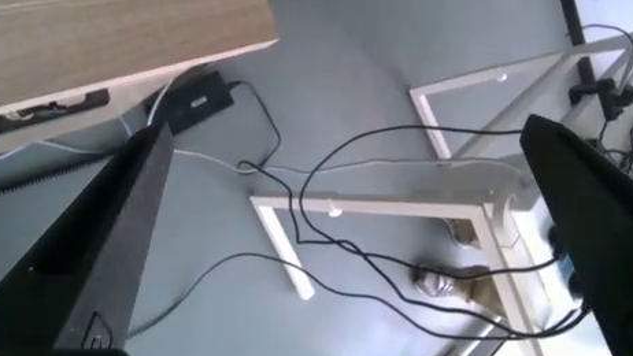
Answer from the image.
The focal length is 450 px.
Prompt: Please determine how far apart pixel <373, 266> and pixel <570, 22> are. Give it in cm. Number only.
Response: 194

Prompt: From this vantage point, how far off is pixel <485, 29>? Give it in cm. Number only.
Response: 196

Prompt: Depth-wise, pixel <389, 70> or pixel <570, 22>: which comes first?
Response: pixel <389, 70>

